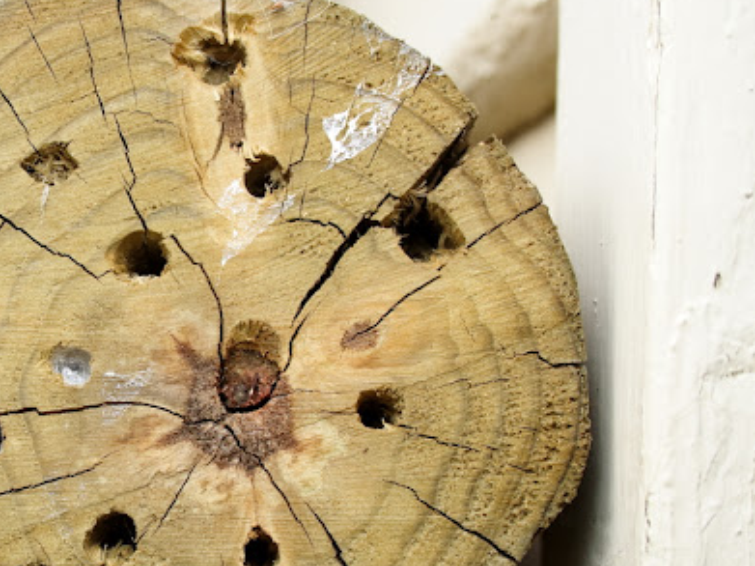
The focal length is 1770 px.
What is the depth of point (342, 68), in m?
0.328
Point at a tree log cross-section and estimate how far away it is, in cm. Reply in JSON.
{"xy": [182, 348], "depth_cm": 32.9}
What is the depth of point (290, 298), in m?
0.329
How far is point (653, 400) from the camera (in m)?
0.312
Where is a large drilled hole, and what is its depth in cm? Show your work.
Pixel: (250, 366)
Opposite edges: (240, 410), (259, 321)
Apparent size = sqrt((259 - 240)**2 + (410 - 321)**2) = 91 px
Real size ~ 1.7 cm
Depth = focal length * real size / apparent size = 1770 * 1.7 / 91 = 33.1 cm
